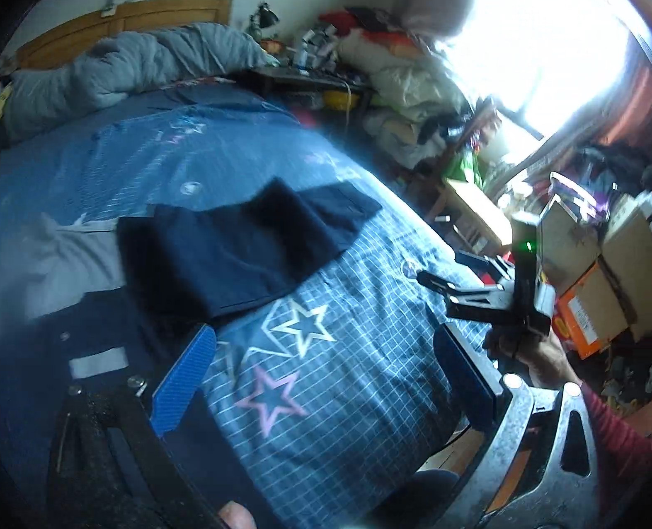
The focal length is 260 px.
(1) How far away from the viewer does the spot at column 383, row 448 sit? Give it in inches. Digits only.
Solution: 8.6
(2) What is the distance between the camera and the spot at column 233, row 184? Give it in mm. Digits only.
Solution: 465
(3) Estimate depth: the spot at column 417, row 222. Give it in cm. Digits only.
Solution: 50.7
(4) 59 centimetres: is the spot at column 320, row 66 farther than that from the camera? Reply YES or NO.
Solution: YES.
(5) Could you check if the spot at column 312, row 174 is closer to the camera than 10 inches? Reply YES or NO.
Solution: NO.
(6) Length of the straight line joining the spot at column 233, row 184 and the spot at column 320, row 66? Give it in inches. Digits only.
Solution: 55.1
